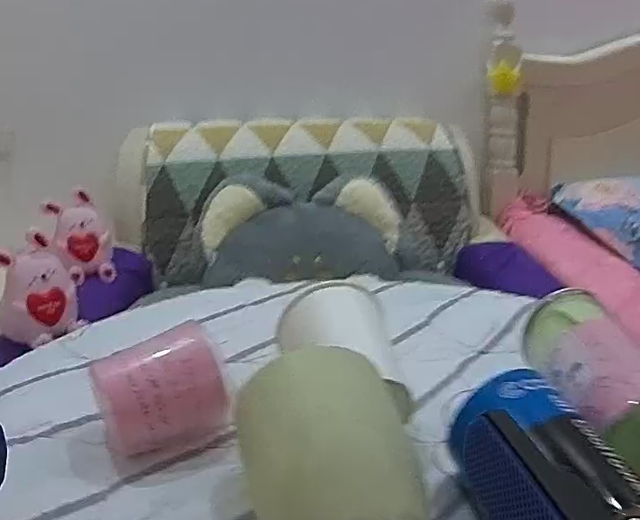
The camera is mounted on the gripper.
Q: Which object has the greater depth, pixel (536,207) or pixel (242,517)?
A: pixel (536,207)
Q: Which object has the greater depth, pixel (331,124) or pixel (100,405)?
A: pixel (331,124)
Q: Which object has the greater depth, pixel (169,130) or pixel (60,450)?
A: pixel (169,130)
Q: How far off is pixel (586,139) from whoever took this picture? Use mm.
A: 1251
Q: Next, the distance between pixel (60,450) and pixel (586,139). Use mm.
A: 1331
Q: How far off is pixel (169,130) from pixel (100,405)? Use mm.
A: 959
